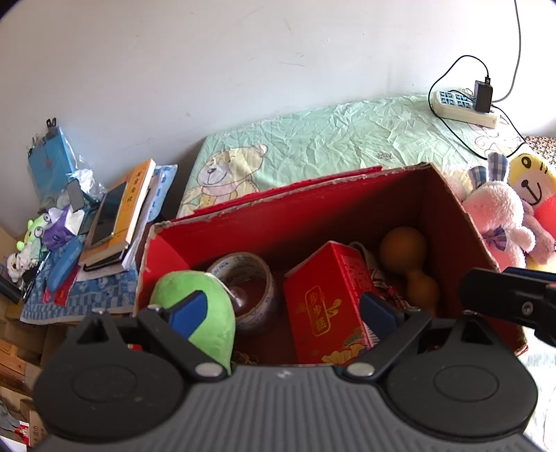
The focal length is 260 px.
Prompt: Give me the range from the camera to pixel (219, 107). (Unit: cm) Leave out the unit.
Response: 56.7

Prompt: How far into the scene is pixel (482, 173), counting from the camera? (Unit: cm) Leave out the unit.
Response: 25.6

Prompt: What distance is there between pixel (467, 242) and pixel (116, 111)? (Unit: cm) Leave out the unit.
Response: 76.8

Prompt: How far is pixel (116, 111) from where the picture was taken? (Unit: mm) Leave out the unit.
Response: 523

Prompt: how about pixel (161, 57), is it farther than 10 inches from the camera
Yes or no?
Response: Yes

